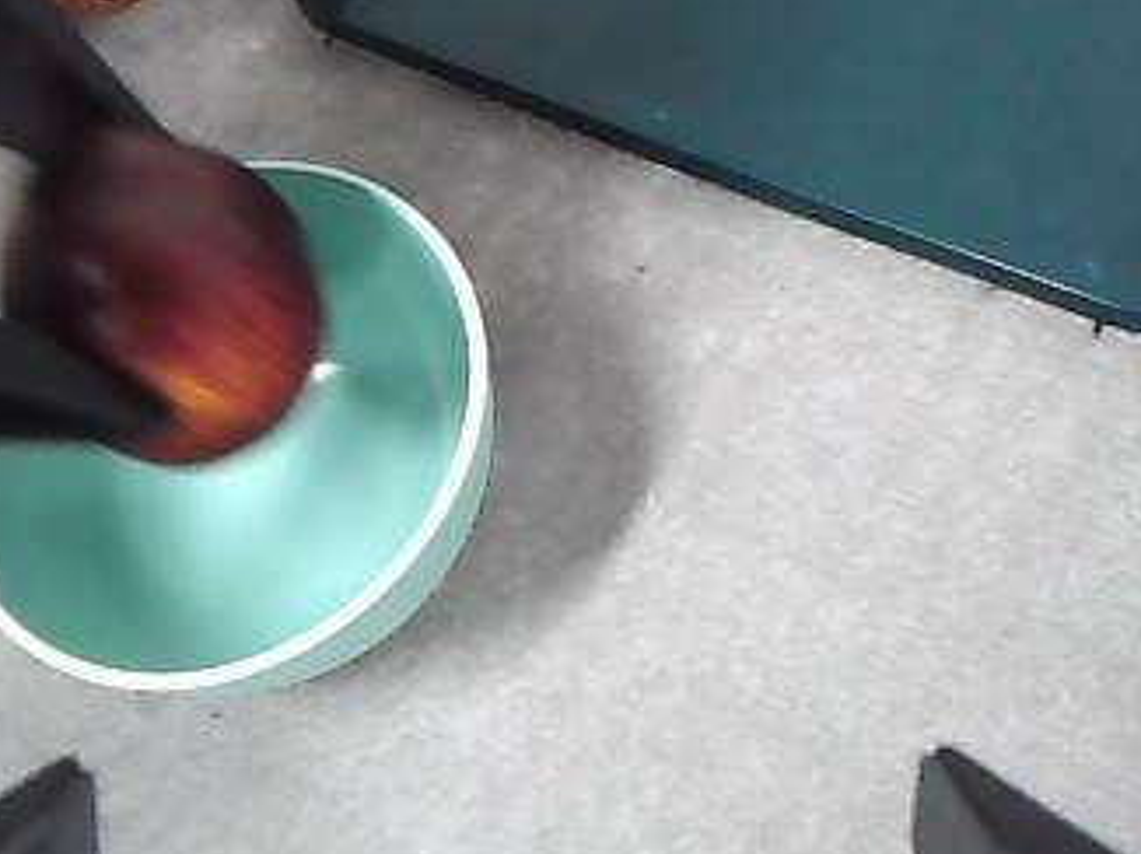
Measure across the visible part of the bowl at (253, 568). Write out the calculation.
True size ~ 11.1 cm
Edge pixels: (43, 659), (461, 270)
Apparent size = sqrt((461 - 43)**2 + (659 - 270)**2) = 571 px
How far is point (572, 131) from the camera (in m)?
0.401
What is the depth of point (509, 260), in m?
0.389
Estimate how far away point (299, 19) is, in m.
0.440
